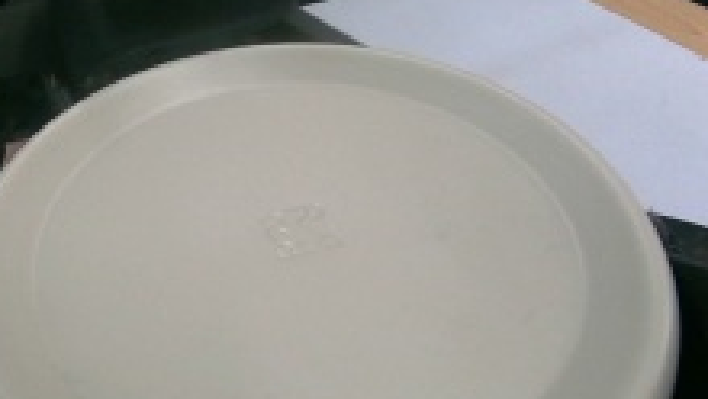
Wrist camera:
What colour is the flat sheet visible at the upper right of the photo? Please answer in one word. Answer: White
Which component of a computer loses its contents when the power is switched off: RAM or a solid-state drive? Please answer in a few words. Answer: The RAM
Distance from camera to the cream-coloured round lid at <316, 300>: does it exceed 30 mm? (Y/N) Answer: Y
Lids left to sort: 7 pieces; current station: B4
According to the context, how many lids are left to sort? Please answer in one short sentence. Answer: There are 7 pieces left to sort.
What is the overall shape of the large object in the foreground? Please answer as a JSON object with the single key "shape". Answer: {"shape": "round"}
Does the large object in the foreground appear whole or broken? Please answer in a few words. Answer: It appears whole
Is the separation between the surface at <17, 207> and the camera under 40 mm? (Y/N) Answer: N
